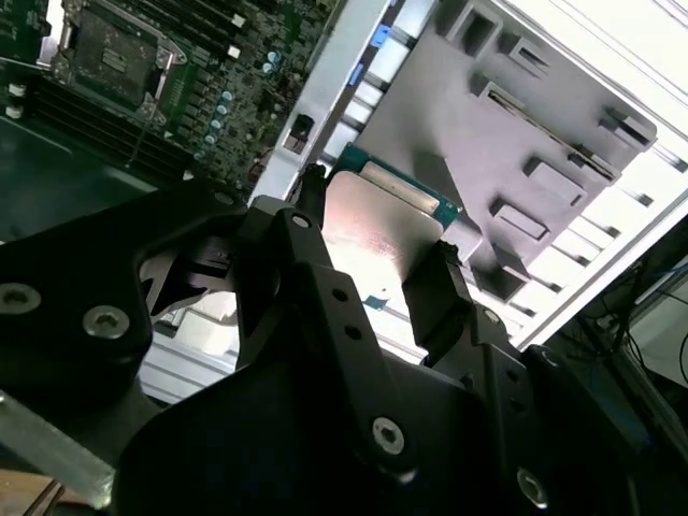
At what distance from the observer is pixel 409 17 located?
33.2 centimetres

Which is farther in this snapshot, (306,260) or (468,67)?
(468,67)

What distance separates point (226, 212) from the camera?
10.2 cm

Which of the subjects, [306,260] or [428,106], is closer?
[306,260]

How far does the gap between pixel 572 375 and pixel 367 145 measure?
0.307m

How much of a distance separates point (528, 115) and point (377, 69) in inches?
5.21

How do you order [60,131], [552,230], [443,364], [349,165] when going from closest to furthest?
[443,364] < [349,165] < [60,131] < [552,230]

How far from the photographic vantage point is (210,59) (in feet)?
1.103

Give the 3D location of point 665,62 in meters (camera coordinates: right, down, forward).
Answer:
(0.260, -0.155, 0.339)

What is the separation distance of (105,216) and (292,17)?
0.292 metres

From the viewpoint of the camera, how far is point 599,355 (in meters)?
1.148

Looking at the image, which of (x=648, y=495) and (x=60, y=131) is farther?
(x=60, y=131)

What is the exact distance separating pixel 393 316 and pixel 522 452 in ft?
1.375

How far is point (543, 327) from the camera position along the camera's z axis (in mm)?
488

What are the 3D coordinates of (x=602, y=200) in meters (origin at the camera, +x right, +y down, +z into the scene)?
(0.249, -0.053, 0.404)

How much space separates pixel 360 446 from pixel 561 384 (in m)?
0.064

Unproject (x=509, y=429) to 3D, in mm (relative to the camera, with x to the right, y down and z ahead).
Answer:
(30, 31, 75)

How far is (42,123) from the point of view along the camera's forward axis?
14.44 inches

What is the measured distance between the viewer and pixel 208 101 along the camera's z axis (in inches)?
13.85

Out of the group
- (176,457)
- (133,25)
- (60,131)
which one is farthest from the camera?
(60,131)

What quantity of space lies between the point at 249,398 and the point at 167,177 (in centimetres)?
36.5

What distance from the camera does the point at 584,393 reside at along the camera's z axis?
100mm

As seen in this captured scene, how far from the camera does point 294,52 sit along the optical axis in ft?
1.087
